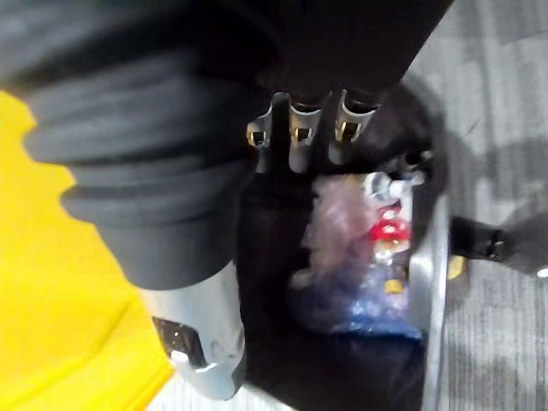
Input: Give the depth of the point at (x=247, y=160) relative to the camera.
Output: 2.4 inches
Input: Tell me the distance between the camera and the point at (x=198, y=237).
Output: 2.2 inches
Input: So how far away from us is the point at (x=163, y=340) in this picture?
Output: 2.6 inches
